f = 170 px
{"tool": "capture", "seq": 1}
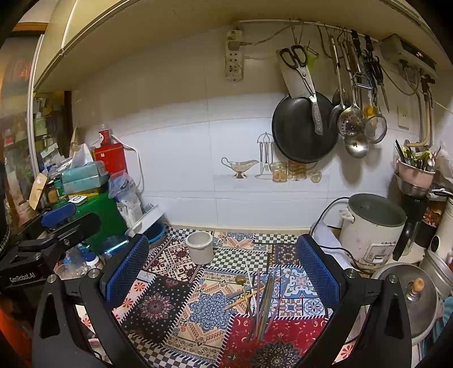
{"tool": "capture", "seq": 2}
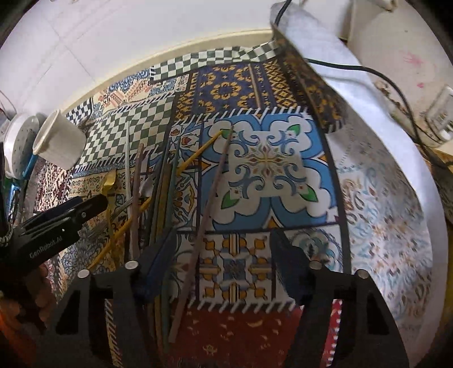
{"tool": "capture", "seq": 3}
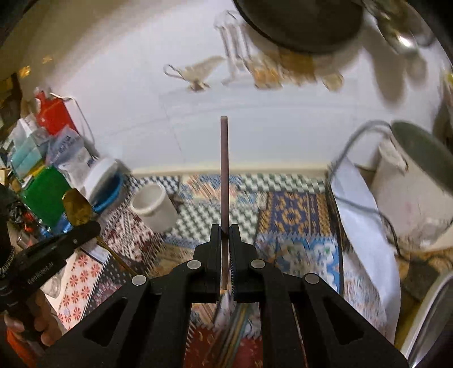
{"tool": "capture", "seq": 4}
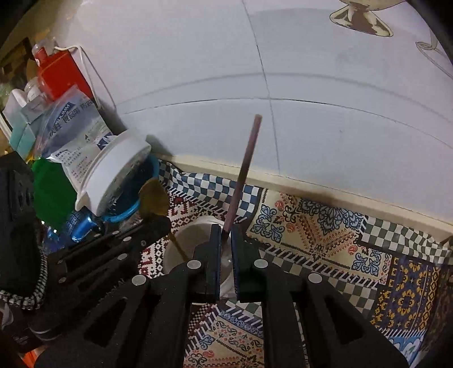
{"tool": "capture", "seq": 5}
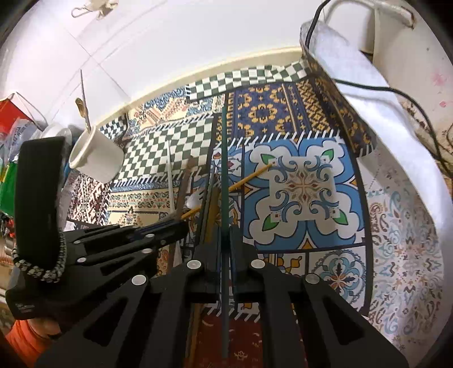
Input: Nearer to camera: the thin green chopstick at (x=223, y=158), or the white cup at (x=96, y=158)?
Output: Pretty sure it's the thin green chopstick.
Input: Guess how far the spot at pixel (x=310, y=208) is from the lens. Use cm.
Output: It's roughly 16.1 cm from the lens.
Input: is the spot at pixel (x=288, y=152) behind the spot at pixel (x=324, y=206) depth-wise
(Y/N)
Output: Y
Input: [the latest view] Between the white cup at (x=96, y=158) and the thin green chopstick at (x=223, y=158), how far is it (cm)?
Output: Roughly 25.0 cm.
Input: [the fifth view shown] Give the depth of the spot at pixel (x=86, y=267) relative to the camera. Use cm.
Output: 8.0 cm or so.
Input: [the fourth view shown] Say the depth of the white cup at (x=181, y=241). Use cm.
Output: Estimated at 19.7 cm.
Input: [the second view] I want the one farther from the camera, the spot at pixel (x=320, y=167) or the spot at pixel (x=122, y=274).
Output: The spot at pixel (x=320, y=167) is the farther one.
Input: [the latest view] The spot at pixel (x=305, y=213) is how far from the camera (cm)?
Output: Around 16.1 cm.
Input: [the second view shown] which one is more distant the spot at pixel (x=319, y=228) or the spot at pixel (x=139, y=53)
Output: The spot at pixel (x=139, y=53) is the farther one.
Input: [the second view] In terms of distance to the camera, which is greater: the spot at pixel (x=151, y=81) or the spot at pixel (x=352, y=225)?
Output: The spot at pixel (x=151, y=81), I'd say.
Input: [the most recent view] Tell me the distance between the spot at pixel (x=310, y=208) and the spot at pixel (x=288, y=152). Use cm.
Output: I get 7.2 cm.
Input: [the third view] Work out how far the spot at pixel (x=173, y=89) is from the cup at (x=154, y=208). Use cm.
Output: Around 26.7 cm.
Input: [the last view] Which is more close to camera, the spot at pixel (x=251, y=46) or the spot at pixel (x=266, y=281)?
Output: Should be the spot at pixel (x=266, y=281).
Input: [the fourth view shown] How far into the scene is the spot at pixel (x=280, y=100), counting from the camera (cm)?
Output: It's roughly 16.2 cm from the lens.
